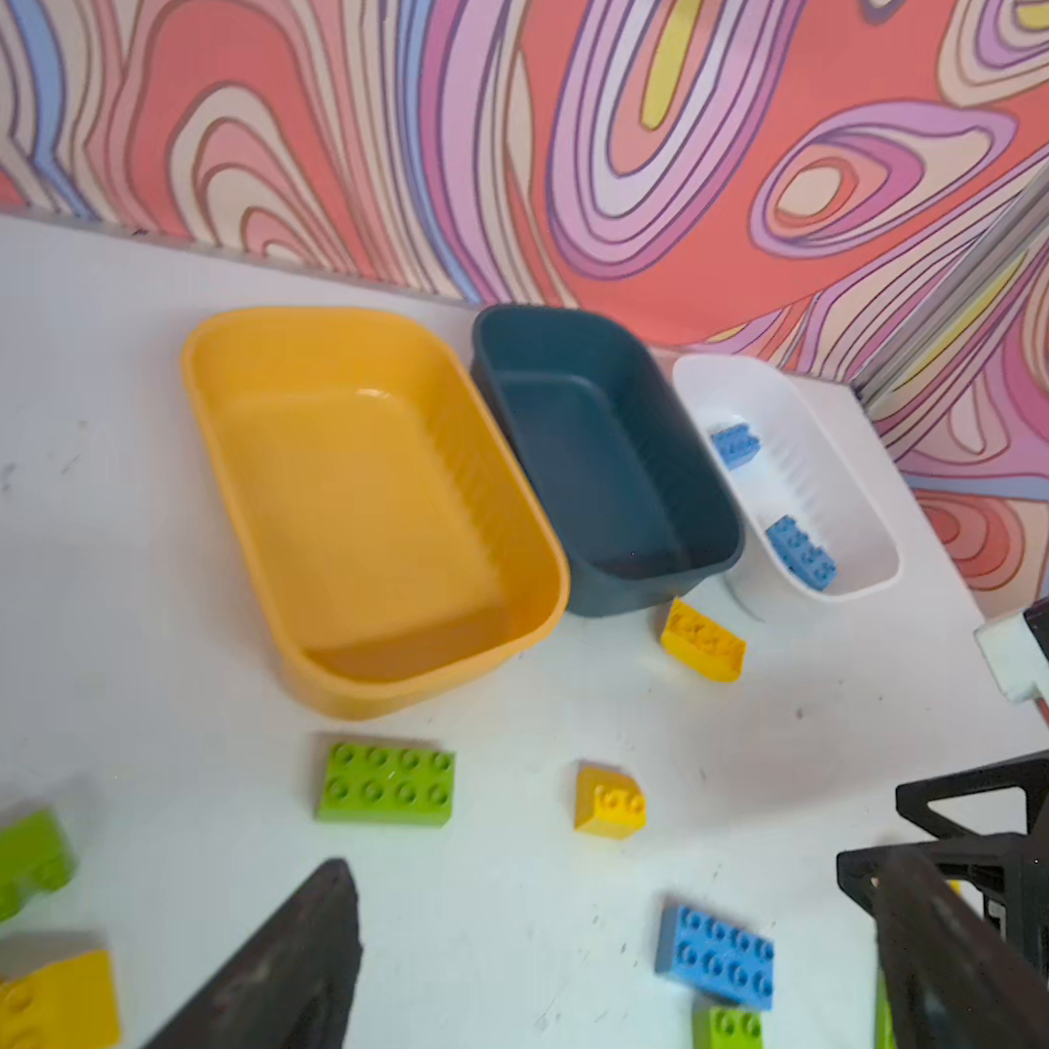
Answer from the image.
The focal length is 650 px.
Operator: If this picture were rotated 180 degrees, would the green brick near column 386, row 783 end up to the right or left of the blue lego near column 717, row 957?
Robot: right
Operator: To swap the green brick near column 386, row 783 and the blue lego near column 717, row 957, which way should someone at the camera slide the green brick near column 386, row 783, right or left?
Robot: right
